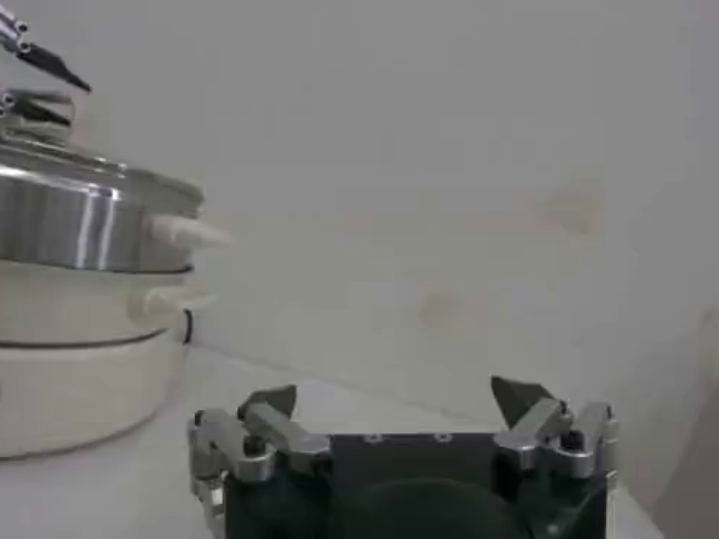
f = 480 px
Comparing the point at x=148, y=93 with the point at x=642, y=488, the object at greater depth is the point at x=148, y=93.
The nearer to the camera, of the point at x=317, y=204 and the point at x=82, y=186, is the point at x=82, y=186.
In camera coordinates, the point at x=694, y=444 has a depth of 24.6 in.
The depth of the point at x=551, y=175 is 25.3 in.
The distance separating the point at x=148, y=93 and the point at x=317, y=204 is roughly 12.5 in.
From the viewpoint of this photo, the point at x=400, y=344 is 27.3 in away.
